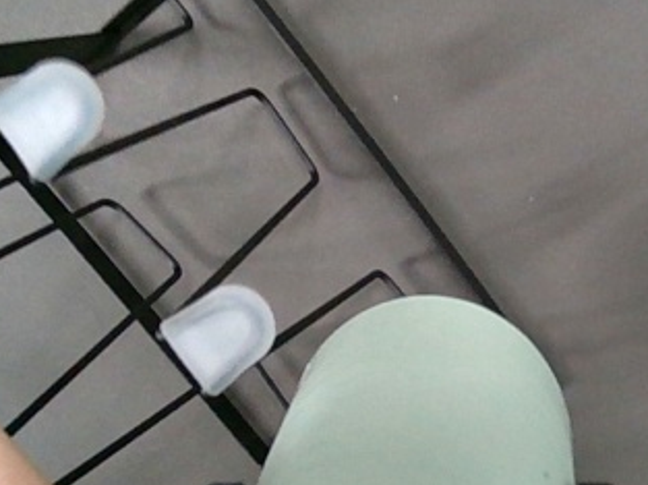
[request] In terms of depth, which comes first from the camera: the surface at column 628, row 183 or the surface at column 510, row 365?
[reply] surface at column 510, row 365
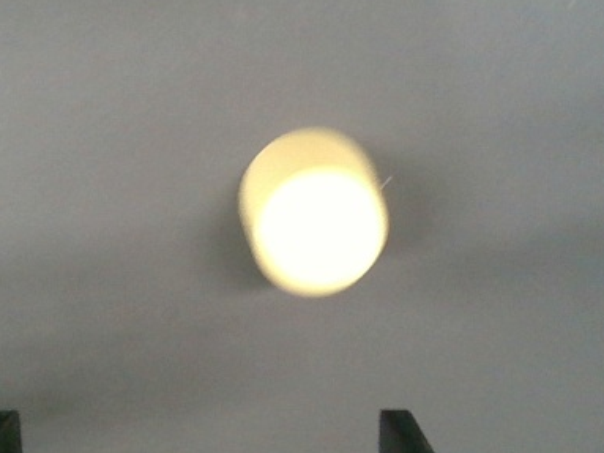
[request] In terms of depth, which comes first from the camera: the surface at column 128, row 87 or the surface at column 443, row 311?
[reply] surface at column 128, row 87
